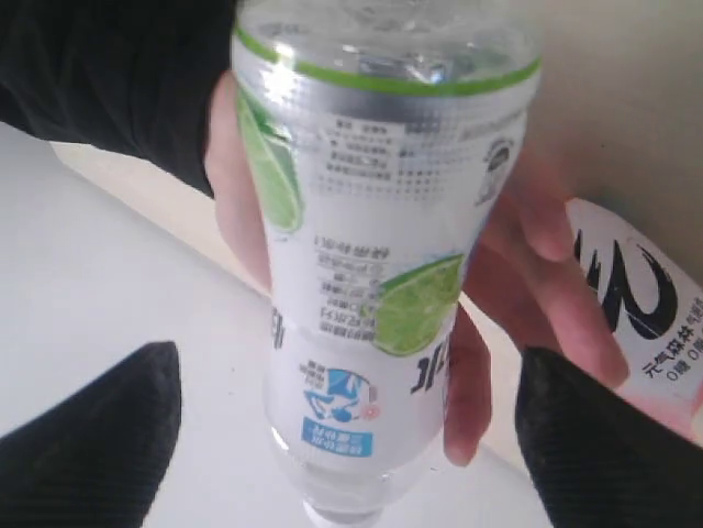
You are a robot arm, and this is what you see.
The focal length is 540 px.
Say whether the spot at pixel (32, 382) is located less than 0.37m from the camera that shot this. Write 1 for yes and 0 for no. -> 0
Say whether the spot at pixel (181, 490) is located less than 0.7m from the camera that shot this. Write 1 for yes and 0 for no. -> 1
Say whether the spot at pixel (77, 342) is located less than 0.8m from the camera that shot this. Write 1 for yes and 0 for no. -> 1
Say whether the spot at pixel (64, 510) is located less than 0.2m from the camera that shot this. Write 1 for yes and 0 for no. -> 1
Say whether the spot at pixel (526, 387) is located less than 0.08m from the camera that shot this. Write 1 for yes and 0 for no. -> 0
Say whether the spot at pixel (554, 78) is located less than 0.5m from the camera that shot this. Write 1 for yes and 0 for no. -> 1
